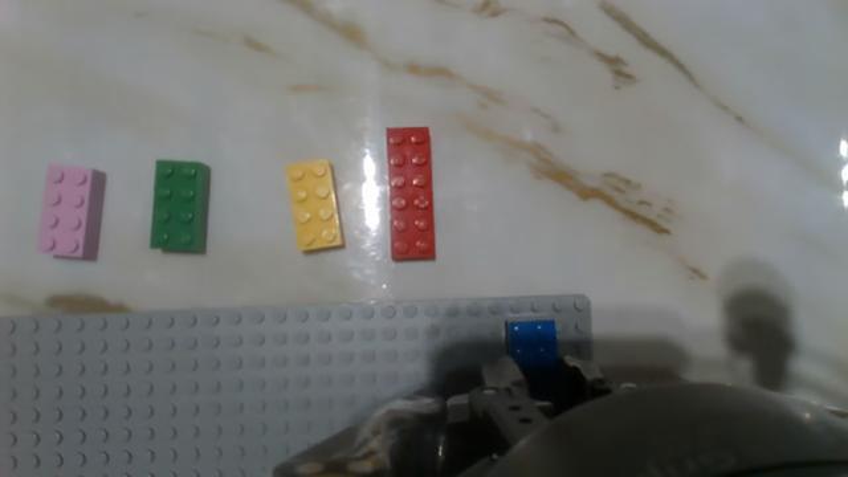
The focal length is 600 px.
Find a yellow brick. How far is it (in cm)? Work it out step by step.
Location: (310, 186)
Opposite edges: (307, 161), (321, 248)
Span in the image = sqrt((321 - 307)**2 + (248 - 161)**2) = 88 px
Physical span ~ 3.2 cm
Distance from the camera = focal length * physical span / span in the image = 600 * 3.2 / 88 = 21.8 cm
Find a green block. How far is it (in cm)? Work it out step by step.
Location: (180, 190)
Opposite edges: (177, 250), (183, 161)
Span in the image = sqrt((183 - 177)**2 + (250 - 161)**2) = 89 px
Physical span ~ 3.2 cm
Distance from the camera = focal length * physical span / span in the image = 600 * 3.2 / 89 = 21.6 cm
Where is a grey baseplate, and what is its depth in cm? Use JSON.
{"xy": [190, 391], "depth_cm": 21.7}
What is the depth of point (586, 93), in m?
0.232
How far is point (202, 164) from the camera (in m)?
0.218
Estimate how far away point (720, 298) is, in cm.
22.9
